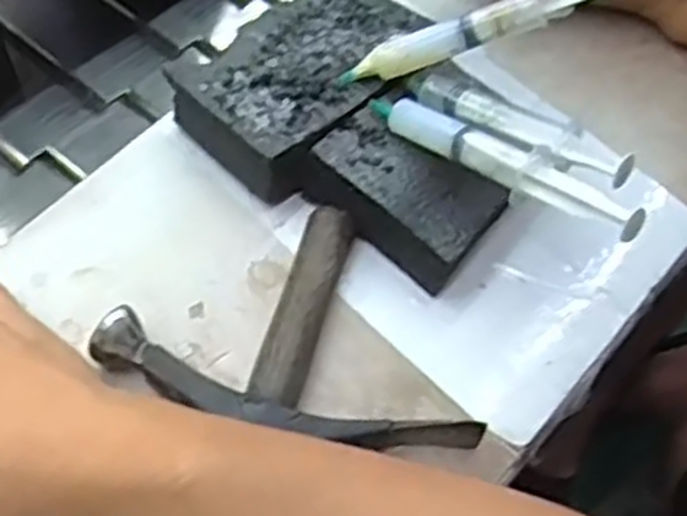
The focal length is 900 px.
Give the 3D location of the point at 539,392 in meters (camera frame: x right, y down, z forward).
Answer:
(0.090, 0.063, 0.416)

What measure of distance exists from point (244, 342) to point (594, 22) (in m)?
0.29

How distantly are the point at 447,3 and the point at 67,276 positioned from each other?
0.29 m

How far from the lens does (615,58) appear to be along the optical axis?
54.6 centimetres

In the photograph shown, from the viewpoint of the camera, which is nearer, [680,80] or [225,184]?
[225,184]

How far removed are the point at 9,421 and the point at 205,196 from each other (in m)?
0.18

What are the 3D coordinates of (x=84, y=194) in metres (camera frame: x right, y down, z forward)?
(-0.132, -0.031, 0.450)

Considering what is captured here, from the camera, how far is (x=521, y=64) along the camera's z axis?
540 mm

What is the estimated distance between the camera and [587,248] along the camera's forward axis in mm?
459

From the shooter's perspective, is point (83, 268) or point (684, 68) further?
point (684, 68)

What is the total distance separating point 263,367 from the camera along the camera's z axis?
38.7 cm

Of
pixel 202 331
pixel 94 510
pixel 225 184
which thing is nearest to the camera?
pixel 94 510

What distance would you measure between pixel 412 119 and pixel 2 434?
23.8 cm

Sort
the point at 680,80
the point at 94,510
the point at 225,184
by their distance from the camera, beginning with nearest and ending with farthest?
the point at 94,510 → the point at 225,184 → the point at 680,80

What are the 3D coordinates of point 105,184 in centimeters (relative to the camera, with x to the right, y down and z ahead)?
(-12.2, -3.7, 45.3)

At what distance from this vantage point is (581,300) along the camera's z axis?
45.0 cm

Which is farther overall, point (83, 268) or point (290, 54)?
point (290, 54)

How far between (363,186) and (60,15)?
29.5cm

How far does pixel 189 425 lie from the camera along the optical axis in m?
0.32

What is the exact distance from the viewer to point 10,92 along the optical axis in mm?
555

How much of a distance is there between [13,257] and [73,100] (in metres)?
0.17

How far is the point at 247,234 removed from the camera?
1.463 ft

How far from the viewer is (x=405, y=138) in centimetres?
44.2
